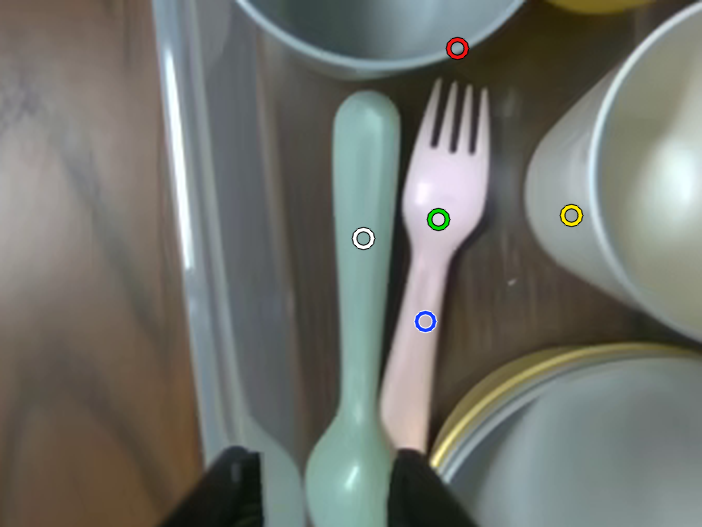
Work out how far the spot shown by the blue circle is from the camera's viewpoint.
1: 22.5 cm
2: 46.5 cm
1
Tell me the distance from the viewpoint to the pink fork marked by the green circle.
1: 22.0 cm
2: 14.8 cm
1
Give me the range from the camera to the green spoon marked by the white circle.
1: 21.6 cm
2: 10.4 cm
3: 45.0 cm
1
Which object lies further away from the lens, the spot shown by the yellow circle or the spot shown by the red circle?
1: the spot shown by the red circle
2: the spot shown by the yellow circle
2
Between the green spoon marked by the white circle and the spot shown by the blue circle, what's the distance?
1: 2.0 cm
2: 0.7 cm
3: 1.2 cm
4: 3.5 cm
4
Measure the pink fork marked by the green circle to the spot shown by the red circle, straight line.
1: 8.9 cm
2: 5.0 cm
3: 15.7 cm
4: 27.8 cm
1
